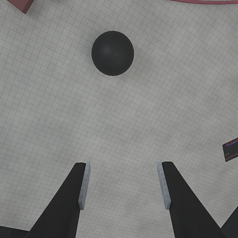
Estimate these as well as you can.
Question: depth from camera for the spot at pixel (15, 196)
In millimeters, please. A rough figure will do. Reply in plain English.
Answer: Its depth is about 383 mm.

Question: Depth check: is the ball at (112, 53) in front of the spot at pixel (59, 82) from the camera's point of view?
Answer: Yep

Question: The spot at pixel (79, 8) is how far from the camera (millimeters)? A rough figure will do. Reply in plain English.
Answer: About 296 mm.

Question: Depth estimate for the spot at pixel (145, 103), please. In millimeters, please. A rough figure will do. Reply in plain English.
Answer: That's 372 mm.

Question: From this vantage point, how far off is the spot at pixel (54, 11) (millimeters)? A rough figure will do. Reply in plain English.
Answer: Estimated at 291 mm.

